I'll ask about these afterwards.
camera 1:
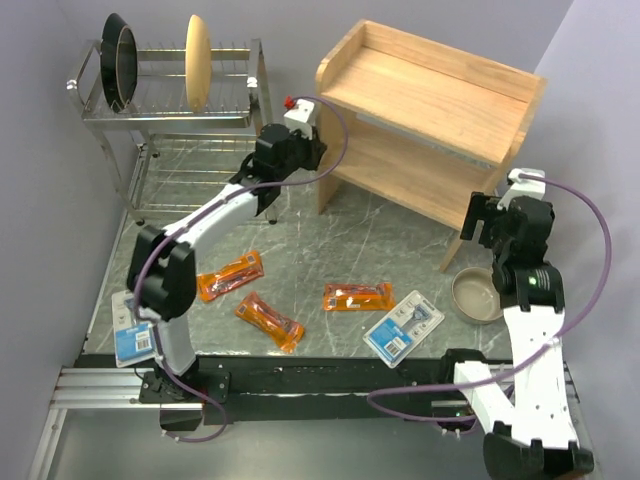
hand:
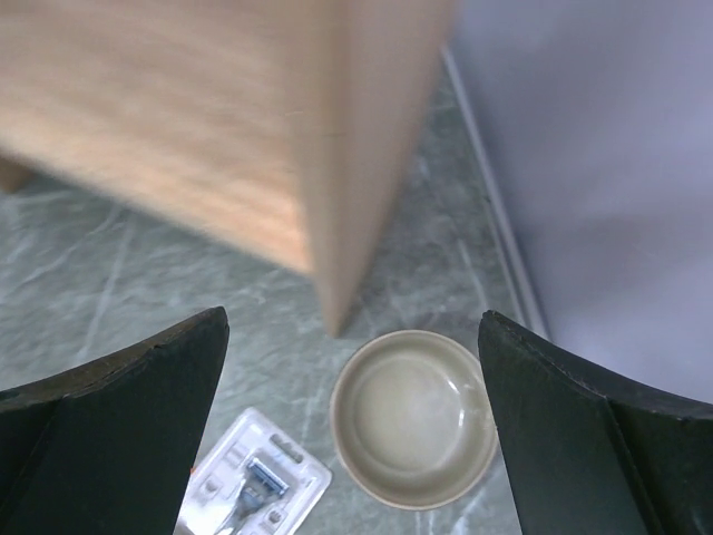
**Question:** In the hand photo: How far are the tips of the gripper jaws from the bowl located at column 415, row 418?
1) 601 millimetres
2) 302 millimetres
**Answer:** 2

